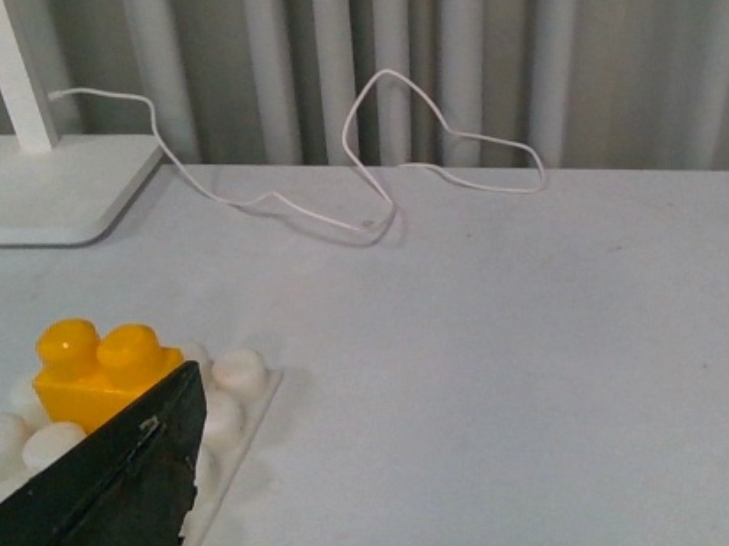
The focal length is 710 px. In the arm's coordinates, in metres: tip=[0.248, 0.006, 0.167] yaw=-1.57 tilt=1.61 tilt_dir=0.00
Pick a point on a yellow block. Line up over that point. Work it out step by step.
Yellow block: at (92, 377)
Where the gripper would land: below the image
Error right in the image ≈ -0.155 m
Error up in the image ≈ 0.161 m
Image right, in the arm's axes = (cos(yaw), sin(yaw)) = (cos(-1.57), sin(-1.57)) = (0.001, -1.000)
Image up, in the arm's axes = (-sin(yaw), cos(yaw)) = (1.000, 0.001)
Move = error right × image right + error up × image up = -0.155 × (0.001, -1.000) + 0.161 × (1.000, 0.001) = (0.161, 0.155) m
New position = tip + move = (0.248, 0.006) + (0.161, 0.155) = (0.409, 0.161) m
Distance to move = √(0.161² + 0.155²) = 0.223 m
Lined up to begin with (within 0.02 m)? 0.223 ≥ 0.02, so no
